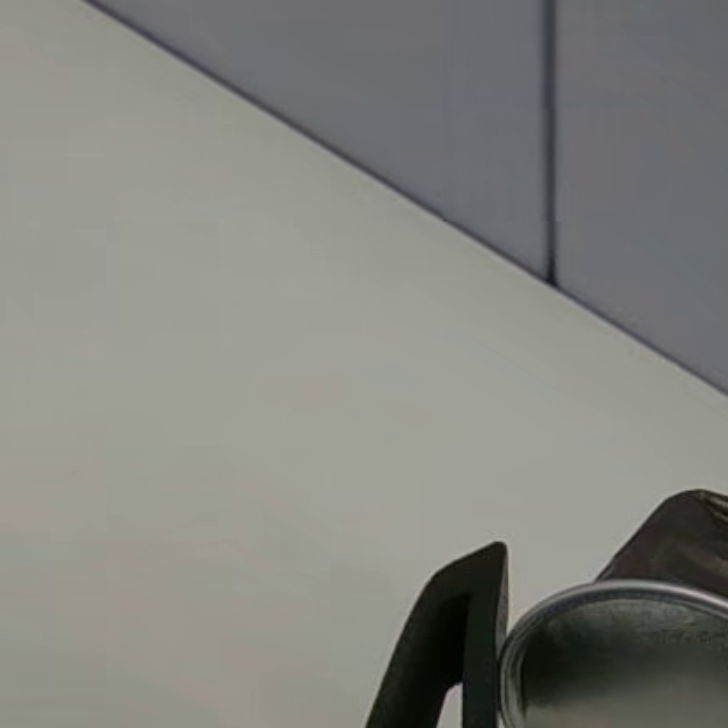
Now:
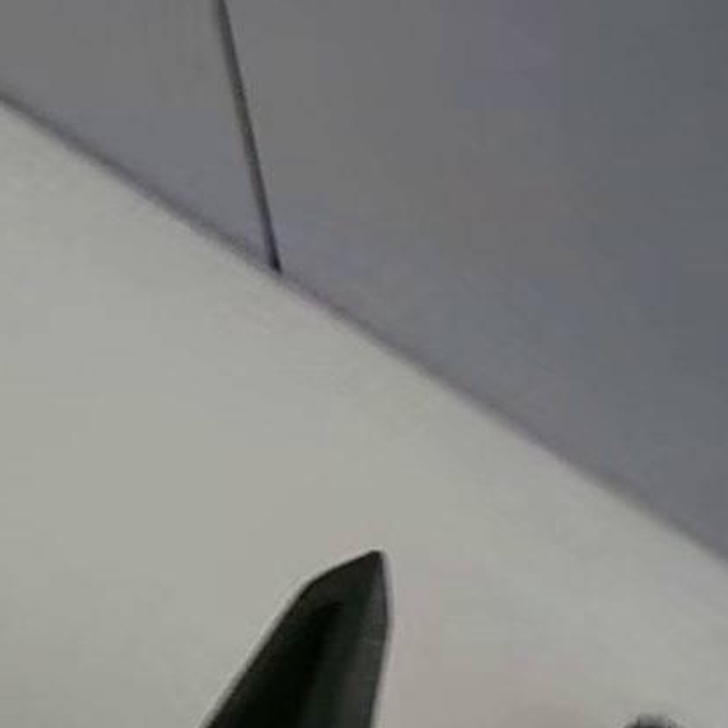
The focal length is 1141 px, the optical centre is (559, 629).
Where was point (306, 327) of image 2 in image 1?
[553, 331]
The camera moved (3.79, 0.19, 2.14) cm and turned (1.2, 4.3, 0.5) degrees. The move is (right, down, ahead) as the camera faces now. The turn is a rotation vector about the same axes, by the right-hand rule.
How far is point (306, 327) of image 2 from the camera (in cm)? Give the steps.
In image 1: (553, 331)
Lens distortion: small
Corrected for the turn = (553, 331) rotated by (-1.2, -4.3, -0.5) degrees = (465, 356)
Parallax in x = 465 - 306 = 159 px
Pixels from centre = 465 - 559 = -94 px
Depth = (focal length × move right - pixels from centre × move ahead) / parallax = (1141 × 3.79 - (-94) × 2.14) / 159 = (4324.39 - (-201.16)) / 159 = 4525.55 / 159 = 28.5 cm
